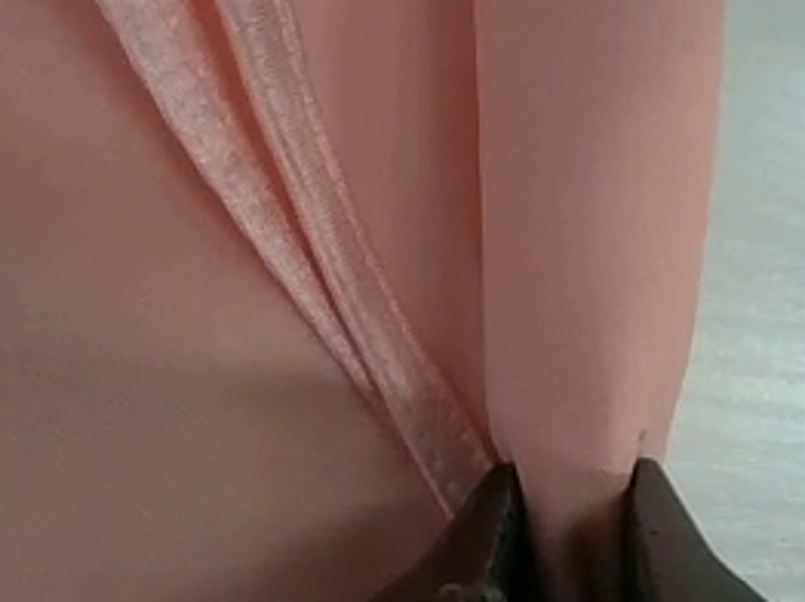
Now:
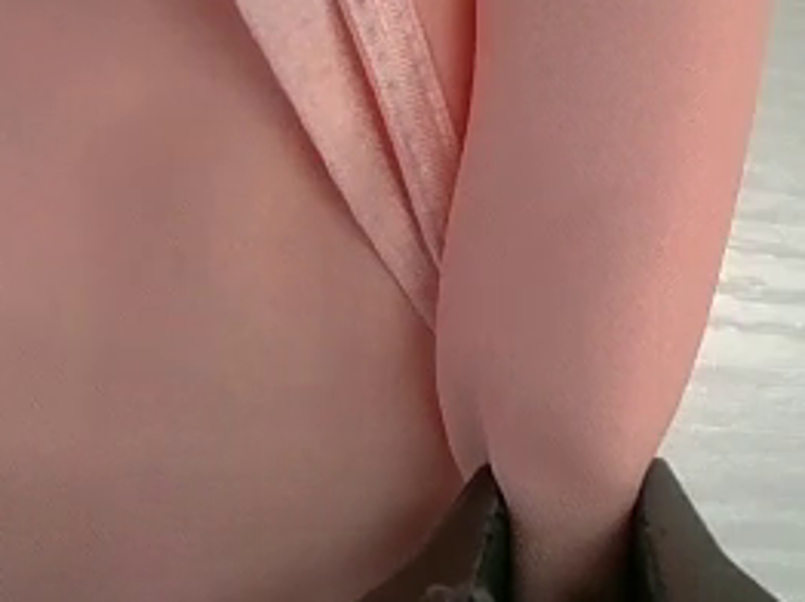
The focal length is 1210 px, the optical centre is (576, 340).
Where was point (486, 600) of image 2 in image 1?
on the gripper
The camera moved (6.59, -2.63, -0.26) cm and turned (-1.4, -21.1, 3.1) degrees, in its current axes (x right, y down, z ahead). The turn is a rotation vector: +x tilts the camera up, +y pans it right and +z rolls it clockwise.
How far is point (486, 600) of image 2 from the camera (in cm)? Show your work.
In image 1: it moves with the camera, so can't triangulate
Depth ≈ 10.5 cm
